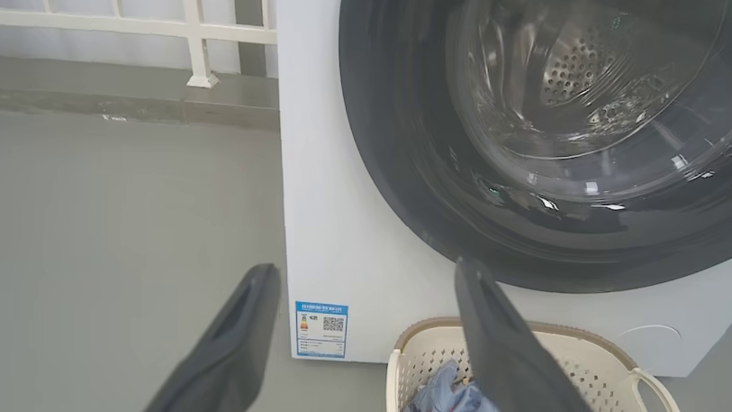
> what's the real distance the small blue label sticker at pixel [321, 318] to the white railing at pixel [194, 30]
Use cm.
Roughly 87.3 cm.
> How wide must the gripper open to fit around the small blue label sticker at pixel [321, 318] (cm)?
Roughly 6.2 cm.
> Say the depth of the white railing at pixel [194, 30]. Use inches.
Roughly 43.1 in.
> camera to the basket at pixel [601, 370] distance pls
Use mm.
Roughly 533 mm.
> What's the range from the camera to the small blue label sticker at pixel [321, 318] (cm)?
Roughly 55.0 cm.
